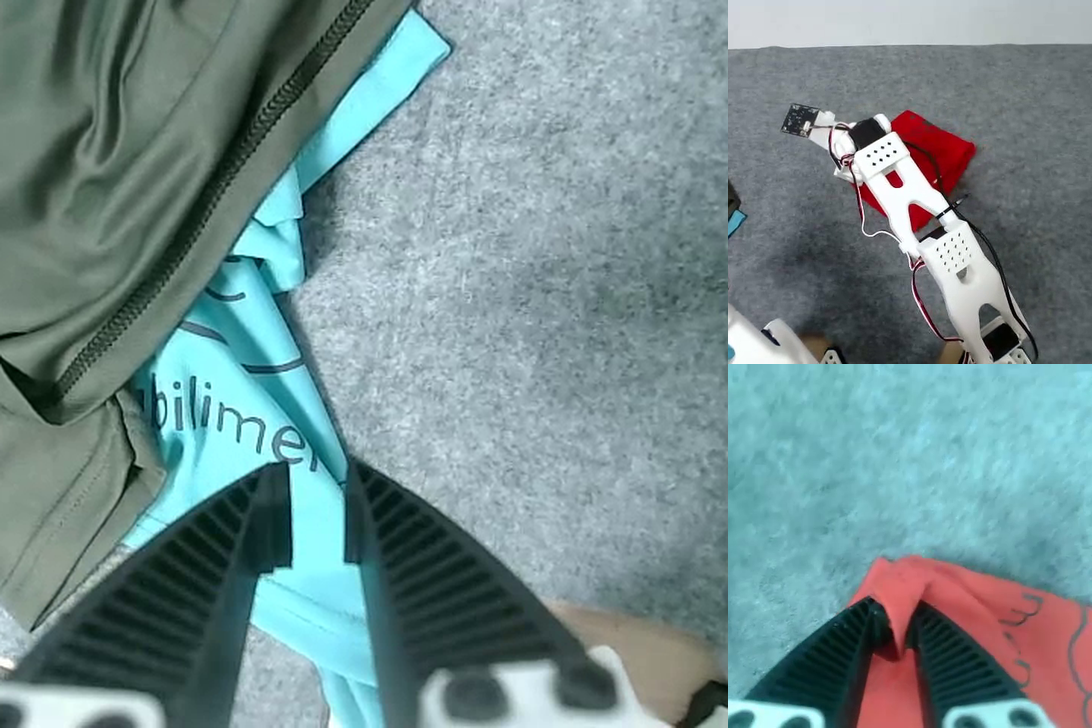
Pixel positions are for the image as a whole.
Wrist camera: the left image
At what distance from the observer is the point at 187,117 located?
0.197m

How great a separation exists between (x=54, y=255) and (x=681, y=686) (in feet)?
0.807

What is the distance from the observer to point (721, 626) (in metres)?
0.223

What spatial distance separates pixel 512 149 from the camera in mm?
229

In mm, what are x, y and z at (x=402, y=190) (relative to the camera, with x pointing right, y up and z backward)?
(13, 60, -236)

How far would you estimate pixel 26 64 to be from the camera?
0.201 metres

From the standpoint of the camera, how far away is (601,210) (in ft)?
0.741

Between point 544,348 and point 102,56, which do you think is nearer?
point 102,56

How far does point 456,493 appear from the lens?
237 millimetres

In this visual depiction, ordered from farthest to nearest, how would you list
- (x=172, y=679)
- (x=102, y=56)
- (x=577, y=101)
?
(x=577, y=101)
(x=102, y=56)
(x=172, y=679)

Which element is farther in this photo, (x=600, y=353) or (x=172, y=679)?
(x=600, y=353)

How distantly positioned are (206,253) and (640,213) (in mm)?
138

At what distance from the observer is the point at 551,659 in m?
0.076

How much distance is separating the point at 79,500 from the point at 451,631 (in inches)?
7.67

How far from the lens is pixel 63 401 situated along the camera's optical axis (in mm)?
224

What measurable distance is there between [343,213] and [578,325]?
88mm

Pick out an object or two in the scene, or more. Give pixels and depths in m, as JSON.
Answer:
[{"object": "teal shirt", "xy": [256, 433], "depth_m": 0.227}, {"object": "dark olive shirt", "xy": [74, 228], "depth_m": 0.214}]

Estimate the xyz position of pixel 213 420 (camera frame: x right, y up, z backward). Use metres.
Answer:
(-0.052, -0.020, -0.233)
